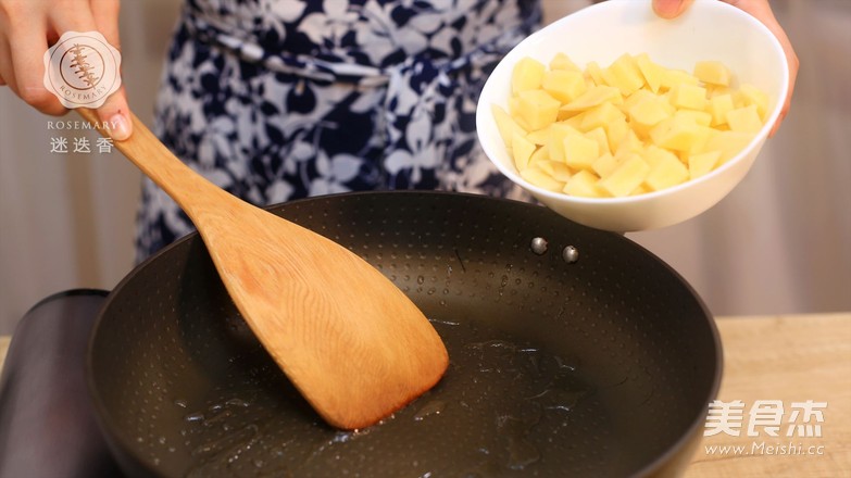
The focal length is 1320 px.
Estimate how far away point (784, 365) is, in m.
0.764
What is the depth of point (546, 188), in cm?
65.0
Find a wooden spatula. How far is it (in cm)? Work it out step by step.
Position in the image: (303, 298)
Edge pixels: (78, 109), (417, 395)
Size in the image = sqrt((417 - 78)**2 + (395 - 109)**2) = 444 px
Physical size ~ 23.0 cm
Distance from the camera = focal length * physical size / size in the image = 1320 * 23.0 / 444 = 68.4 cm
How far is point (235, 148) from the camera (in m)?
0.839
